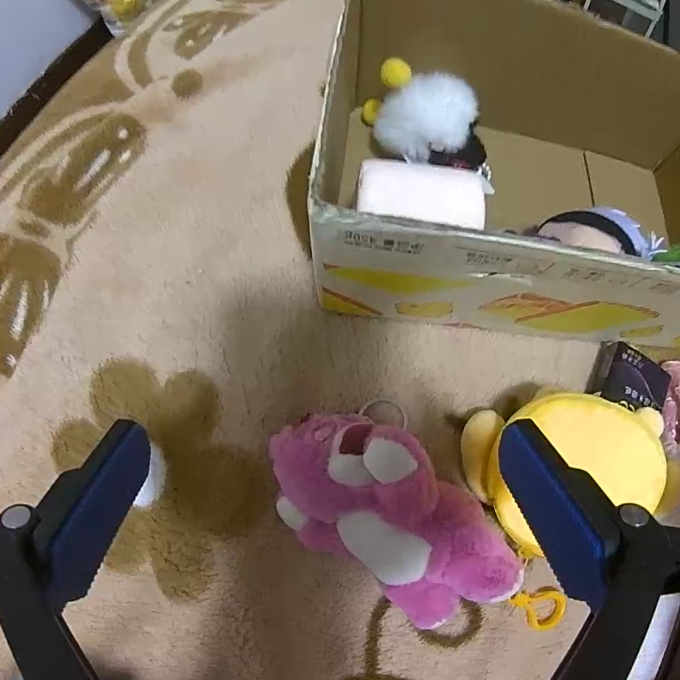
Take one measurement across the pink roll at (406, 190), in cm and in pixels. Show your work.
Real size ≈ 5.0 cm
Edges: (357, 183), (485, 202)
Apparent size = sqrt((485 - 357)^2 + (202 - 183)^2) = 129 px
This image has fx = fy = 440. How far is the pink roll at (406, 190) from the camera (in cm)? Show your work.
Depth = focal length * real size / apparent size = 440 * 5.0 / 129 = 17.1 cm
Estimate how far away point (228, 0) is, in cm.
36.9
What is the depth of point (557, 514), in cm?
7.2
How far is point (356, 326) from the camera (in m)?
0.226
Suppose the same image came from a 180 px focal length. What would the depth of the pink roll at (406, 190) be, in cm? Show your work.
Depth = focal length * real size / apparent size = 180 * 5.0 / 129 = 7.0 cm
